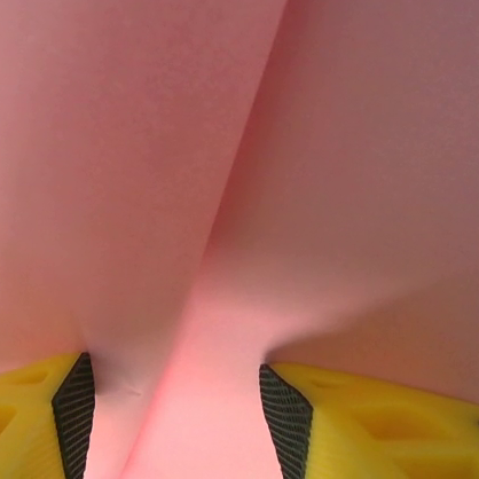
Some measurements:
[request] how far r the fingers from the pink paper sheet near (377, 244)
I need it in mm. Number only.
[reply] 51
